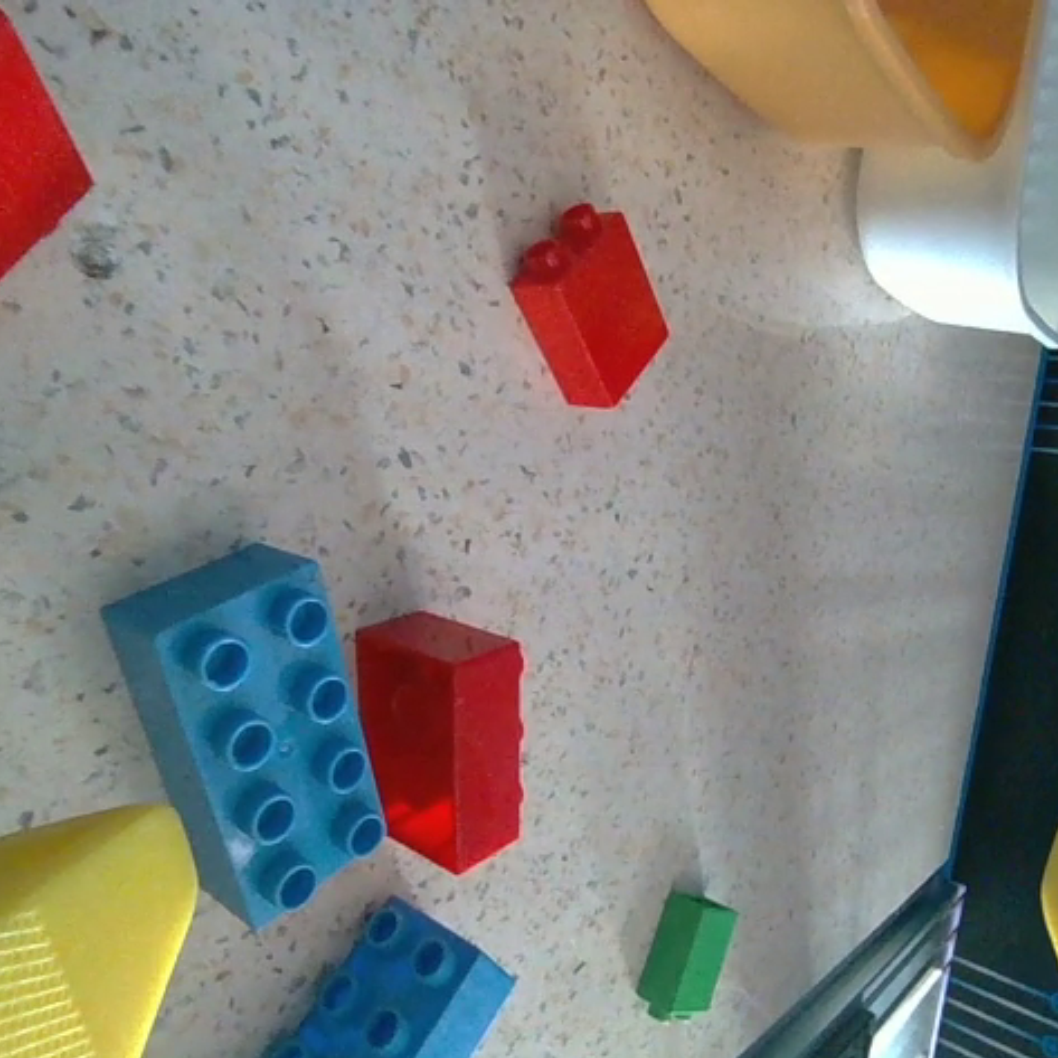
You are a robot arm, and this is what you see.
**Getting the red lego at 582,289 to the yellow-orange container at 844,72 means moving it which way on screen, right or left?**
Right

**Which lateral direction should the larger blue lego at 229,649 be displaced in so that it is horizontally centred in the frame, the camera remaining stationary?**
Right

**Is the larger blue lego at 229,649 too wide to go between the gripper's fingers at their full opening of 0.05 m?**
Nope

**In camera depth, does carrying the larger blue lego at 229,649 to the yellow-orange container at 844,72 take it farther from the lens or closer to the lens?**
Farther

